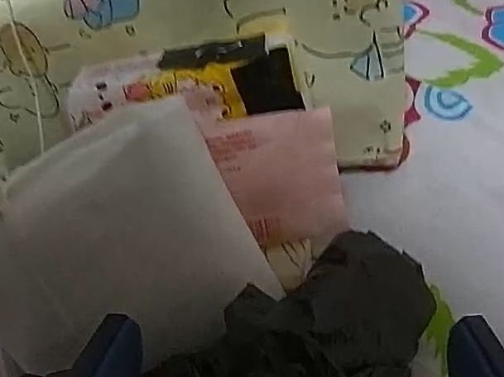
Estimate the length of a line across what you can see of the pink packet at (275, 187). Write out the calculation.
True size ≈ 3.9 cm
Endpoints: (264, 114), (284, 242)
Size in the image = √((284 − 264)² + (242 − 114)²) = 130 px
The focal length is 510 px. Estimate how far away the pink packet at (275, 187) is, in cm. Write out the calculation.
Distance = focal length × true size / size in the image = 510 × 3.9 / 130 = 15.3 cm
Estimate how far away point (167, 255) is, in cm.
12.5
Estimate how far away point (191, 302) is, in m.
0.129
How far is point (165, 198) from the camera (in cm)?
12.3
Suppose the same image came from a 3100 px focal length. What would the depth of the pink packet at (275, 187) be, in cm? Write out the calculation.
Distance = focal length × true size / size in the image = 3100 × 3.9 / 130 = 93.0 cm
